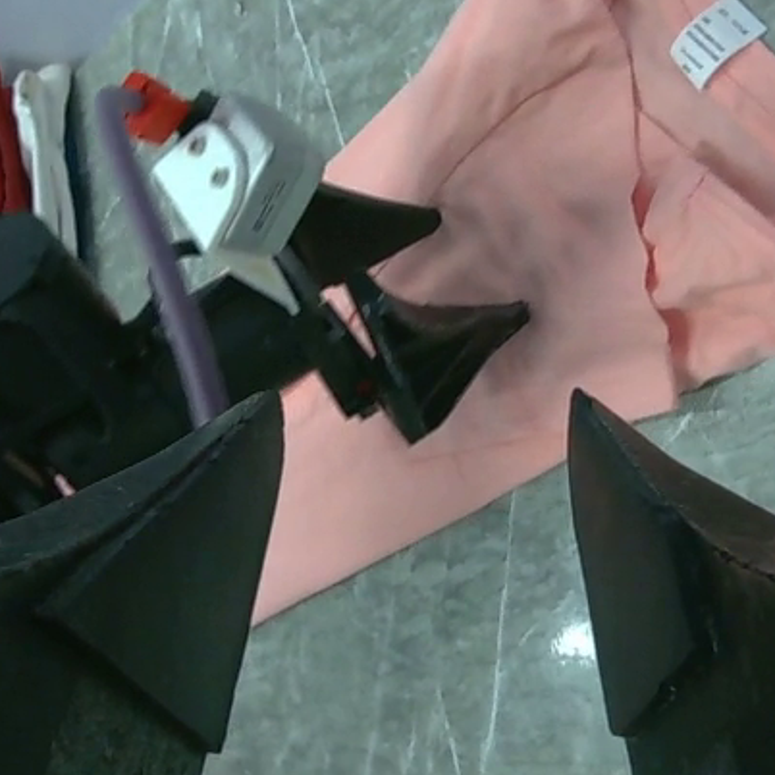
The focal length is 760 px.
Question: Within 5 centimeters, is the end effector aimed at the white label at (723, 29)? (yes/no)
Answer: no

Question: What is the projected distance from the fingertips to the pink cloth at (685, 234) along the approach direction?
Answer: Around 6.1 inches forward.

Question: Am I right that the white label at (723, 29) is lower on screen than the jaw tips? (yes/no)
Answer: No.

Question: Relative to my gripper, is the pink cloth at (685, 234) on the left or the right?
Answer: The pink cloth at (685, 234)? right.

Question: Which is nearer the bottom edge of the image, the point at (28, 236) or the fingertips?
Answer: The fingertips are closer to the bottom edge than the point at (28, 236).

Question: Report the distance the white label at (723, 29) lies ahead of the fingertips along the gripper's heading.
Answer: Roughly 8.6 inches ahead of the tips.

